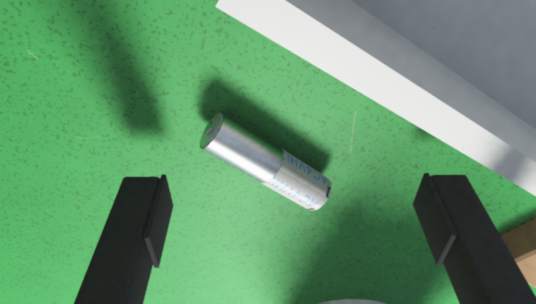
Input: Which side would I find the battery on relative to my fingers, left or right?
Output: Left
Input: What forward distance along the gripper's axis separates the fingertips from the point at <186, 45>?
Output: 1.5 cm
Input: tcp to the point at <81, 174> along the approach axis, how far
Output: 1.7 cm
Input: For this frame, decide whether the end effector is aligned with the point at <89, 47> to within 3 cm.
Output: Nope
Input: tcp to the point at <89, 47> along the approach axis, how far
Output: 1.5 cm
